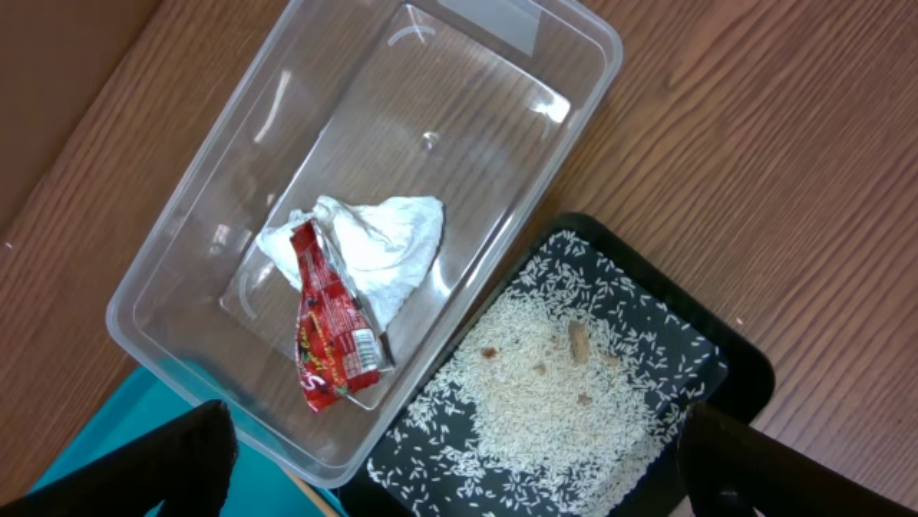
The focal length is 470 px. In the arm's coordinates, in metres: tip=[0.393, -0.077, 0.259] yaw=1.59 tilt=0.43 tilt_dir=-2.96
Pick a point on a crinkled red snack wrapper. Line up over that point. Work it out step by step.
Crinkled red snack wrapper: pixel (339, 349)
Going straight down, the gripper lands at: (481, 301)
Offset right in the picture ≈ -0.104 m
Offset up in the picture ≈ -0.035 m
Picture right, in the arm's axes = (cos(yaw), sin(yaw)) = (cos(1.59), sin(1.59)) = (-0.019, 1.000)
Picture up, in the arm's axes = (-sin(yaw), cos(yaw)) = (-1.000, -0.019)
Move = offset right * picture right + offset up * picture up = -0.104 * (-0.019, 1.000) + (-0.035) * (-1.000, -0.019) = (0.037, -0.103) m
New position = tip + move = (0.393, -0.077) + (0.037, -0.103) = (0.430, -0.180) m
Length of the move = sqrt(0.037^2 + (-0.103)^2) = 0.109 m
Lined up already (within 0.02 m)? 0.109 >= 0.02, so no
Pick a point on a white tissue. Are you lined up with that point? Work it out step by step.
White tissue: pixel (383, 236)
Going straight down, the gripper lands at: (481, 301)
Offset right in the picture ≈ -0.073 m
Offset up in the picture ≈ 0.048 m
Picture right, in the arm's axes = (cos(yaw), sin(yaw)) = (cos(1.59), sin(1.59)) = (-0.019, 1.000)
Picture up, in the arm's axes = (-sin(yaw), cos(yaw)) = (-1.000, -0.019)
Move = offset right * picture right + offset up * picture up = -0.073 * (-0.019, 1.000) + 0.048 * (-1.000, -0.019) = (-0.047, -0.074) m
New position = tip + move = (0.393, -0.077) + (-0.047, -0.074) = (0.346, -0.151) m
Length of the move = sqrt((-0.047)^2 + (-0.074)^2) = 0.088 m
Lined up (within 0.02 m)? 0.088 >= 0.02, so no
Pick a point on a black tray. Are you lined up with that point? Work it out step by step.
Black tray: pixel (740, 395)
Going straight down, the gripper lands at: (481, 301)
Offset right in the picture ≈ 0.182 m
Offset up in the picture ≈ -0.062 m
Picture right, in the arm's axes = (cos(yaw), sin(yaw)) = (cos(1.59), sin(1.59)) = (-0.019, 1.000)
Picture up, in the arm's axes = (-sin(yaw), cos(yaw)) = (-1.000, -0.019)
Move = offset right * picture right + offset up * picture up = 0.182 * (-0.019, 1.000) + (-0.062) * (-1.000, -0.019) = (0.059, 0.183) m
New position = tip + move = (0.393, -0.077) + (0.059, 0.183) = (0.452, 0.106) m
Length of the move = sqrt(0.059^2 + 0.183^2) = 0.192 m
Lined up (within 0.02 m)? 0.192 >= 0.02, so no
